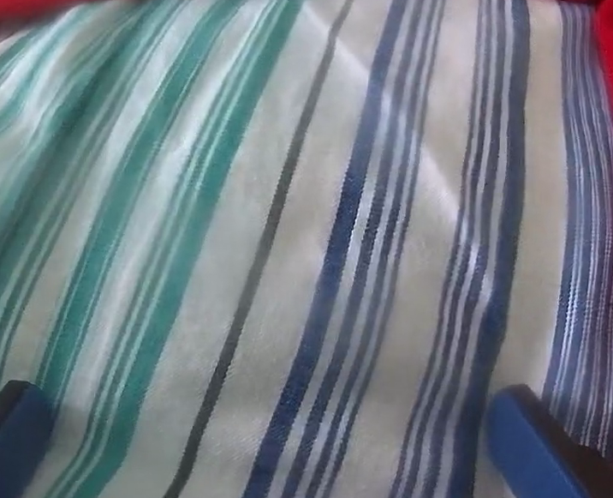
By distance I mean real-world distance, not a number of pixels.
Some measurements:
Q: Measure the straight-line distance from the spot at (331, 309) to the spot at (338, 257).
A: 12 millimeters.
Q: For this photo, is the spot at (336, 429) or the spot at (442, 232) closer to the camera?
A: The spot at (336, 429).
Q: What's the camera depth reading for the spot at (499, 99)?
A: 137 millimeters.
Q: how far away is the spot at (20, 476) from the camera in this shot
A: 78 millimeters.
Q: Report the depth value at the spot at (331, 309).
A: 103 millimeters.
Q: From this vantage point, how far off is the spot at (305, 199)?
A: 116 millimeters.
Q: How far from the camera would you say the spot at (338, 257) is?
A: 110 millimeters.
